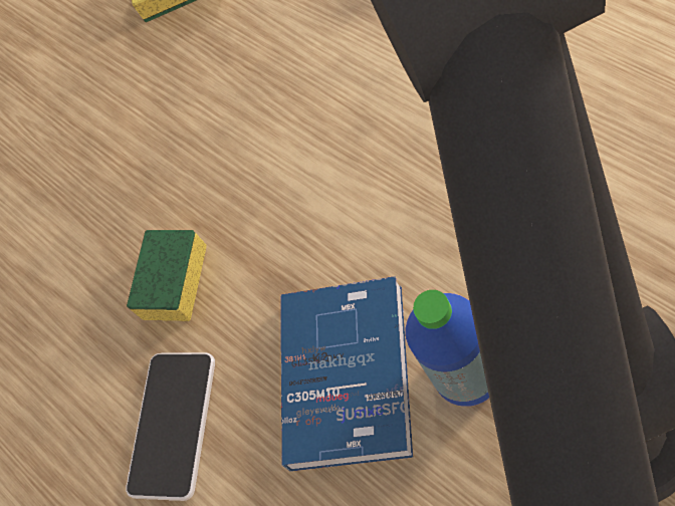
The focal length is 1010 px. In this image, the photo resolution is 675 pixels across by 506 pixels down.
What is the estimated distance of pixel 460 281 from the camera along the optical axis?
1.017 metres

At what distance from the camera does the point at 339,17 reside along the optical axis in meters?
1.218

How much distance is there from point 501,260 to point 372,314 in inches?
20.65

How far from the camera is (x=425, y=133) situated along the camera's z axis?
3.636 ft

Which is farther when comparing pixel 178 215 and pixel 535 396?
pixel 178 215

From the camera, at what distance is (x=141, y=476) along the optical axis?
101.8 cm

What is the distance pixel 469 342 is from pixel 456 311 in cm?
3.0

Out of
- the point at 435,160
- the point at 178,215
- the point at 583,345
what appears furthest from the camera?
the point at 178,215

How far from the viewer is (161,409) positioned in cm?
104.5

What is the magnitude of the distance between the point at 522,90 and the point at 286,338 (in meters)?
0.580

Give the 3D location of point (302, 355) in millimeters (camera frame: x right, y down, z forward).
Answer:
(-34, 102, 1005)

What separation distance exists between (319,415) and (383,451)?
0.074 metres

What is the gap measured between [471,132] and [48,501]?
0.738 meters

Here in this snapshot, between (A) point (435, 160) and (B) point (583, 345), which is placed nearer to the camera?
(B) point (583, 345)

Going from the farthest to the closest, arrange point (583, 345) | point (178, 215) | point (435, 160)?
point (178, 215) > point (435, 160) > point (583, 345)

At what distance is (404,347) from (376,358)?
3.7 centimetres

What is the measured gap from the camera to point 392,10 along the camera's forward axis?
18.69 inches

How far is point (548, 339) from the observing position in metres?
0.476

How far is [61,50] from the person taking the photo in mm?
1336

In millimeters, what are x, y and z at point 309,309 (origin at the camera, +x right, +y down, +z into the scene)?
(-28, 58, 1026)

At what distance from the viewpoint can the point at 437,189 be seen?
107.3 cm

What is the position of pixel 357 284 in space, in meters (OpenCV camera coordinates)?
(0.020, 0.032, 1.023)
